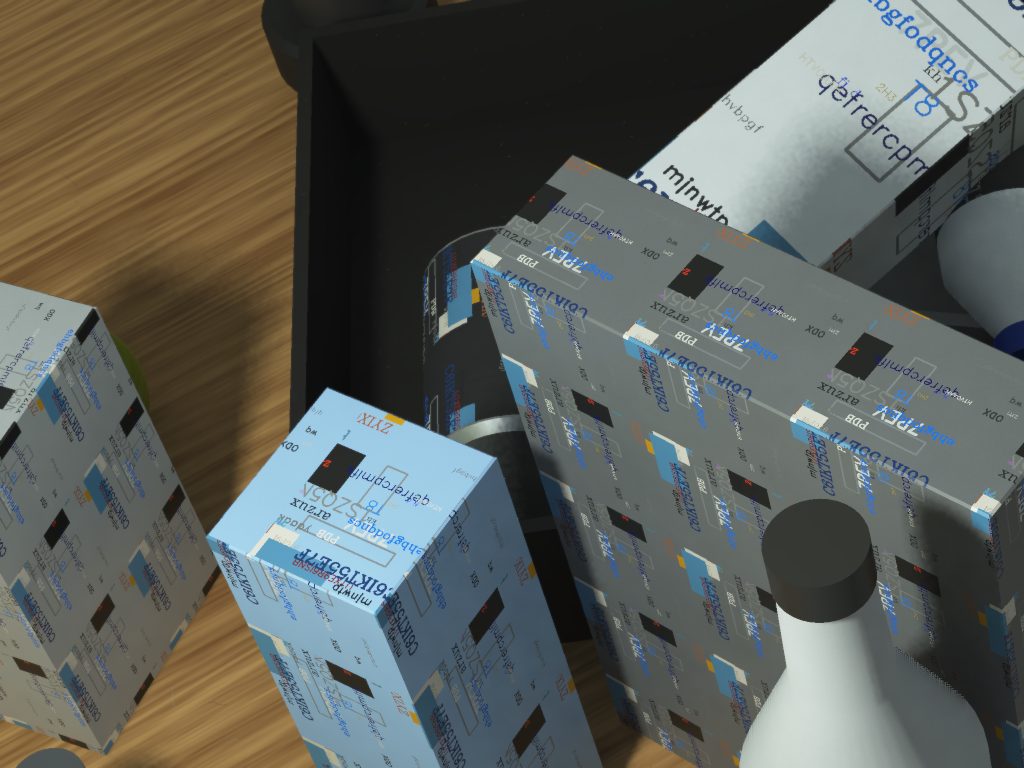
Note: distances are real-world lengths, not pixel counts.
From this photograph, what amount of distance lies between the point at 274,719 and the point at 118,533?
9.9 cm

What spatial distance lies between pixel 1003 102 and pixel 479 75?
0.966 ft

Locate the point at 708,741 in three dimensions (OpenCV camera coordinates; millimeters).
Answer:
(73, 133, 1098)

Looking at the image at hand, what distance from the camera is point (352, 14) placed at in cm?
137.2

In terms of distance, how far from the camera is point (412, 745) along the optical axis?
1004 millimetres

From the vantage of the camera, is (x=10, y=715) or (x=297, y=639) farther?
(x=10, y=715)

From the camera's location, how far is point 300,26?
1.385 meters

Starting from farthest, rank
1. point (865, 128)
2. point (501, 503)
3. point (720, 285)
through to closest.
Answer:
point (865, 128)
point (501, 503)
point (720, 285)

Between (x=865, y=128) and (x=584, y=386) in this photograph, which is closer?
(x=584, y=386)

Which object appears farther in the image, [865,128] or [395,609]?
[865,128]

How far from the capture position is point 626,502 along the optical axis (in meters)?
0.992

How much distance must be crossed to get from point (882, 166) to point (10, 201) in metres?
0.470

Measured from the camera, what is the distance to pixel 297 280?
122.6 centimetres

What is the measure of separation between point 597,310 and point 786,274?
0.059 meters

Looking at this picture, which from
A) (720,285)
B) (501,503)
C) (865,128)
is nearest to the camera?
(720,285)

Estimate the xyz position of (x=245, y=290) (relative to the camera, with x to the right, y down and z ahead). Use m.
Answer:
(-0.121, -0.042, 1.333)

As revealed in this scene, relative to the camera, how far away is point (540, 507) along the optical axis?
3.910ft

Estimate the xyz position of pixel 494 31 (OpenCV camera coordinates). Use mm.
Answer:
(-8, -158, 1319)

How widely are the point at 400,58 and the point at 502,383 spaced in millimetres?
226

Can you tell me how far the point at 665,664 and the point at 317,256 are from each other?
276 mm

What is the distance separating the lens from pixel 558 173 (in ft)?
3.132

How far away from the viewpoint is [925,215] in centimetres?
116.1

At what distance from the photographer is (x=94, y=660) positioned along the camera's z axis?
1160 millimetres
